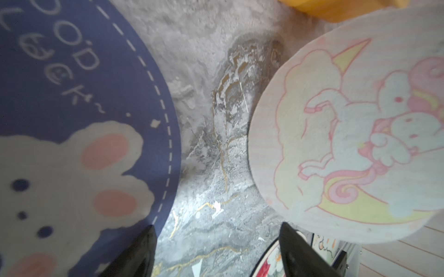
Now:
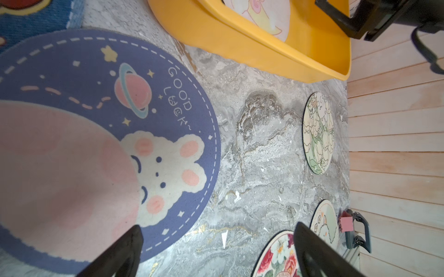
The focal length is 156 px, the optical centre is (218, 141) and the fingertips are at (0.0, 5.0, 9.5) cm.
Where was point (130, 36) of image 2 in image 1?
out of view
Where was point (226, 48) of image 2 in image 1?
out of view
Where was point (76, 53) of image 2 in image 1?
out of view
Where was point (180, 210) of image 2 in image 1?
[99, 262]
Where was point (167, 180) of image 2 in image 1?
[54, 221]
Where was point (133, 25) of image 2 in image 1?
out of view
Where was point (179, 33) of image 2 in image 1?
out of view
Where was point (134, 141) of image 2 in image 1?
out of view
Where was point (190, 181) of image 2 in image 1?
[118, 209]
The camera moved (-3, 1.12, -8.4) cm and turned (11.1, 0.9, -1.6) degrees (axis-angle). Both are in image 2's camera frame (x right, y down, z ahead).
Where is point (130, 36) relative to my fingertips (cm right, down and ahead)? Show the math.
In image 1: out of view, so can't triangulate
Estimated depth ≈ 13.1 cm
Right of the camera ≈ -7.4 cm
Down from the camera ≈ -8.3 cm
Offset = (right, down, depth) - fingertips = (-7.4, -8.3, 13.1) - (0.0, 5.0, 9.5) = (-7.4, -13.3, 3.6) cm
Would the fingertips close on that exact spot? no
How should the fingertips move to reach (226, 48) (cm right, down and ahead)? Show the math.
In image 1: out of view, so can't triangulate
Estimated depth ≈ 15.7 cm
Right of the camera ≈ 0.8 cm
Down from the camera ≈ -8.8 cm
Offset = (right, down, depth) - fingertips = (0.8, -8.8, 15.7) - (0.0, 5.0, 9.5) = (0.8, -13.8, 6.2) cm
Would the fingertips close on that exact spot? no
